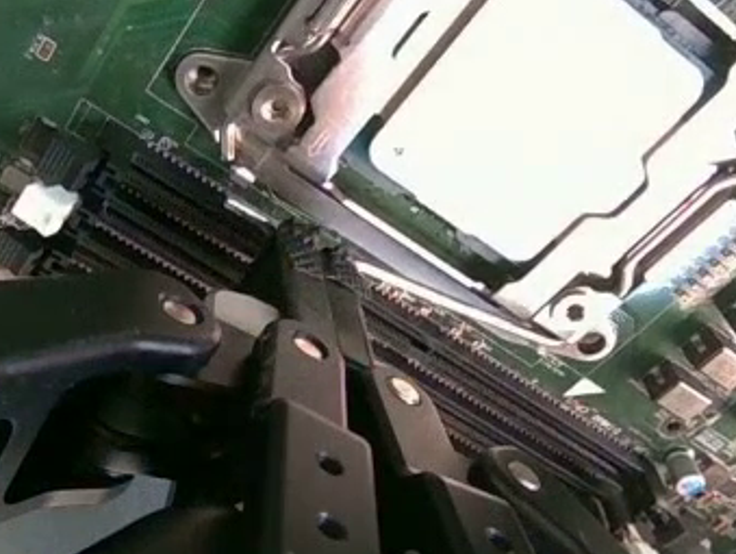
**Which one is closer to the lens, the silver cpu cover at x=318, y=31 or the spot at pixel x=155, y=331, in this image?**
the spot at pixel x=155, y=331

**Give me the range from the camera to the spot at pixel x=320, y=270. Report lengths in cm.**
14.9 cm

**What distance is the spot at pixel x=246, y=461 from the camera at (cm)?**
9.3 cm

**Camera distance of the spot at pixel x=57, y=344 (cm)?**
8.9 cm

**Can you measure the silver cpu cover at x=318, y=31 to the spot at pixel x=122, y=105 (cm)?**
3.8 cm

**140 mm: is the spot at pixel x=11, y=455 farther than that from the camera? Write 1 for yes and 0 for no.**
0

